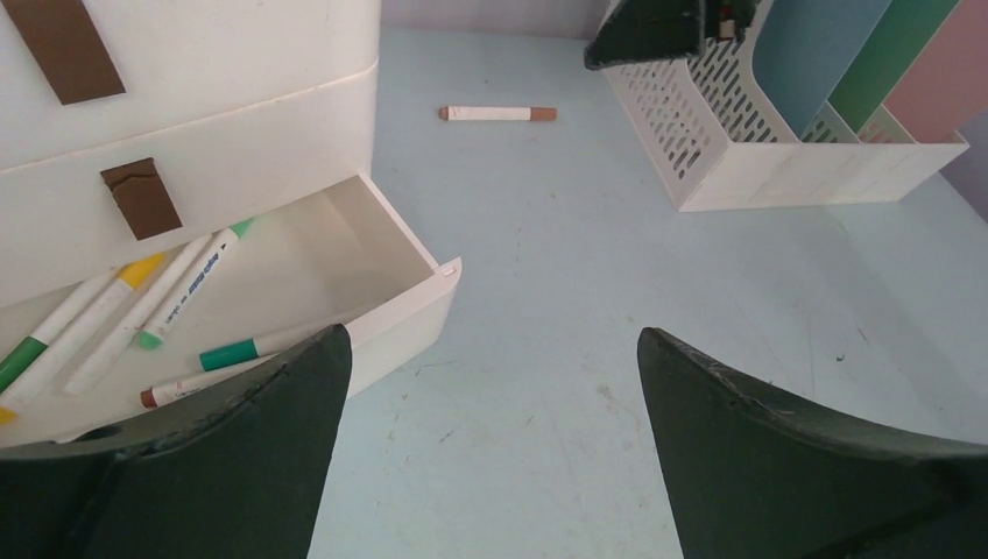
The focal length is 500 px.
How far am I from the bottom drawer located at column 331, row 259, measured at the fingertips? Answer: 9.7 inches from the fingertips.
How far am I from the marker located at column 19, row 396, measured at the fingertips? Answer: 11.0 inches from the fingertips.
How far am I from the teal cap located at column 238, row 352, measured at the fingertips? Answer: 8.6 inches from the fingertips.
